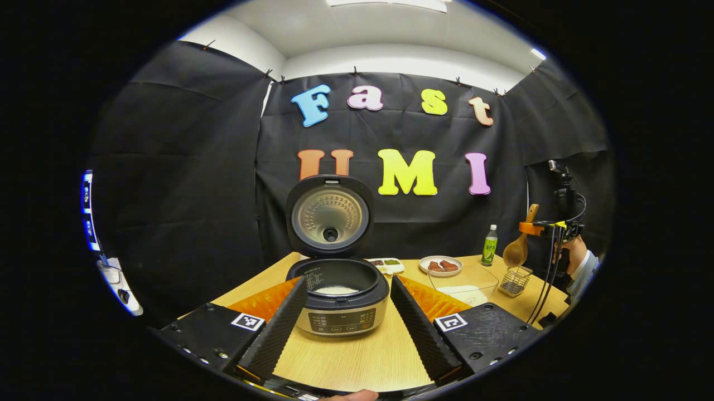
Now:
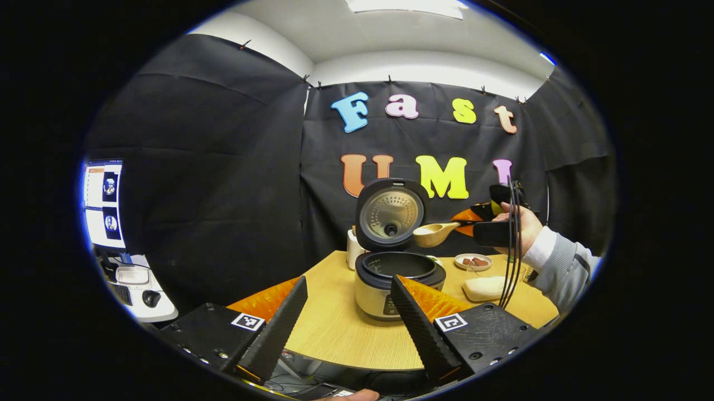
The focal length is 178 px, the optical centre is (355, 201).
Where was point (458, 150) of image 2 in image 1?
[426, 143]
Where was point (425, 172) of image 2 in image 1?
[389, 167]
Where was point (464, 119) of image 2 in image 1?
[433, 110]
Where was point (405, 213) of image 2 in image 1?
[346, 215]
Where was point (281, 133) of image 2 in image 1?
[238, 130]
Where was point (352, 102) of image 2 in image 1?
[313, 95]
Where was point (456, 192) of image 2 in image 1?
[422, 188]
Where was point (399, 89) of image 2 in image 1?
[364, 80]
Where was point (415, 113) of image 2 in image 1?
[379, 105]
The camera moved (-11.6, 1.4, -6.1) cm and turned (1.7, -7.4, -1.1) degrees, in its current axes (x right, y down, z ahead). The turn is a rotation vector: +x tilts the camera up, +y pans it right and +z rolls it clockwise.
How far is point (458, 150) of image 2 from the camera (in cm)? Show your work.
Same point in image 1: (426, 143)
Lens distortion: too large to triangulate
Depth: about 100.1 cm
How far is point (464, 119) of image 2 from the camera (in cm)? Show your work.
Same point in image 1: (433, 110)
Lens distortion: too large to triangulate
Depth: about 96.8 cm
